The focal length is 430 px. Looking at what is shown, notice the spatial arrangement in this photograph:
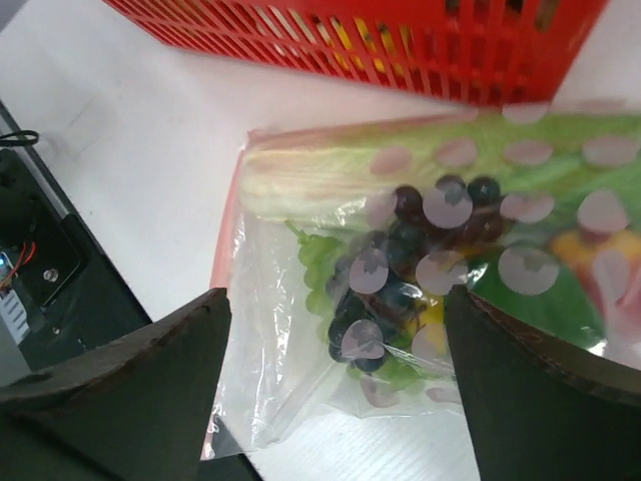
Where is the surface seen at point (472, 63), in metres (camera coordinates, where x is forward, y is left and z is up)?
(0.258, -0.092, 0.107)

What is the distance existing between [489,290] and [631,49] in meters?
0.230

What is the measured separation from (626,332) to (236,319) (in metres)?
0.281

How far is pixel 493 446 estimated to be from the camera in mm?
101

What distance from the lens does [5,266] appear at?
47.9 cm

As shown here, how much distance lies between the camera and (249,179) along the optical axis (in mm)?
322

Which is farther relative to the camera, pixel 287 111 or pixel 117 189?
pixel 117 189

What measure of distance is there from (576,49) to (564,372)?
0.200 metres

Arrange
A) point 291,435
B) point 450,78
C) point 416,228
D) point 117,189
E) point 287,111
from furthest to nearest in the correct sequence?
point 117,189
point 287,111
point 291,435
point 450,78
point 416,228

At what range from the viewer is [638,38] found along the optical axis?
0.985 feet

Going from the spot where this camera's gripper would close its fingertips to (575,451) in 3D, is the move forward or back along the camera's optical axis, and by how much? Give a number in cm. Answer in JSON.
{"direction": "back", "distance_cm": 8.4}

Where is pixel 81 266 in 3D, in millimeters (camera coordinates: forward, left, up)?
(440, 238, -26)

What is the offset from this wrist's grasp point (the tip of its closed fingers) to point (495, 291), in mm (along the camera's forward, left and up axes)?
(67, -83, -7)

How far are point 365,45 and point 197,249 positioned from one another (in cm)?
22.8

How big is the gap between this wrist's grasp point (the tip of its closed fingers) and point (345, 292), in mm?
107

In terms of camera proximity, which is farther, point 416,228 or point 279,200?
point 279,200

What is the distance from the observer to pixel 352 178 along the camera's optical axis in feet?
0.914

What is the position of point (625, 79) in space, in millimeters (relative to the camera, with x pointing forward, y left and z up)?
(298, -219, 115)

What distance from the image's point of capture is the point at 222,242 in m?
0.392

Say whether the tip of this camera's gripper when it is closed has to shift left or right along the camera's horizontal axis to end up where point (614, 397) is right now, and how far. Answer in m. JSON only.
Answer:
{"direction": "right", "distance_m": 0.036}

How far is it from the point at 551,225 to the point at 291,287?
203mm

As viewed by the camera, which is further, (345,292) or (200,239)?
(200,239)

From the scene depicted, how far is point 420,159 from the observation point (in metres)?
0.261

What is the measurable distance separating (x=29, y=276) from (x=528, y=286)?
18.81 inches

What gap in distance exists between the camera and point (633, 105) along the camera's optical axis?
29.2 cm

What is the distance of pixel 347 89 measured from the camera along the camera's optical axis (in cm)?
37.5

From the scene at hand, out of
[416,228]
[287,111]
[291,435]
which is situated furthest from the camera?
[287,111]
